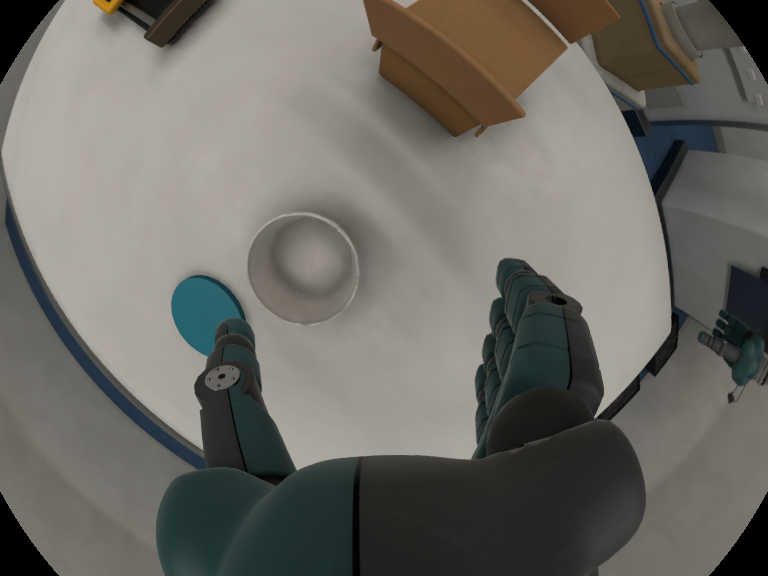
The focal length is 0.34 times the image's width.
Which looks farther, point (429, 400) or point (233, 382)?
point (429, 400)

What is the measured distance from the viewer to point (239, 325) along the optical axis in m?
0.153

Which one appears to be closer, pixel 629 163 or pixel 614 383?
pixel 629 163

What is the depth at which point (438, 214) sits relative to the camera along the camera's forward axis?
247mm

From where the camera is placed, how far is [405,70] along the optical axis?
155 millimetres

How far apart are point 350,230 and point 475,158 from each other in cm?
14.5

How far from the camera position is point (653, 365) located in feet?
5.008

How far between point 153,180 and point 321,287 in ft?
0.815

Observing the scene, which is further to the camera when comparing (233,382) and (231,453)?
(233,382)

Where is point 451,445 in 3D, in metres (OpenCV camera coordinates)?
(0.116, 0.270, 0.384)

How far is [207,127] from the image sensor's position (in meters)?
0.193

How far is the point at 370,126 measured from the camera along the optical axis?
0.695 ft

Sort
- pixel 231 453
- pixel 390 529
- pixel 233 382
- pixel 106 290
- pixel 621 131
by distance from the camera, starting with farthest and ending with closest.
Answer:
pixel 106 290 > pixel 621 131 > pixel 233 382 > pixel 231 453 > pixel 390 529

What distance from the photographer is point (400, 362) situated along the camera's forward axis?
307 mm

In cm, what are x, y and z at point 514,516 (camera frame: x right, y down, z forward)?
(1.5, 2.7, 2.0)

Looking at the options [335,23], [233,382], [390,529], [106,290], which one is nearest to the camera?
[390,529]

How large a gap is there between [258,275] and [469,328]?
9.31 inches

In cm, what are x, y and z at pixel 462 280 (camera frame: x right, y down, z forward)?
(8.5, -0.8, 27.4)

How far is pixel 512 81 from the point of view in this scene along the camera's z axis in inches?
4.94

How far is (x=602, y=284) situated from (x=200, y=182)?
532mm

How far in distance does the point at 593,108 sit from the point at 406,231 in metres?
0.306

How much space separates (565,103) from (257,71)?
1.125 feet

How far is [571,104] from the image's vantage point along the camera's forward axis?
201 mm
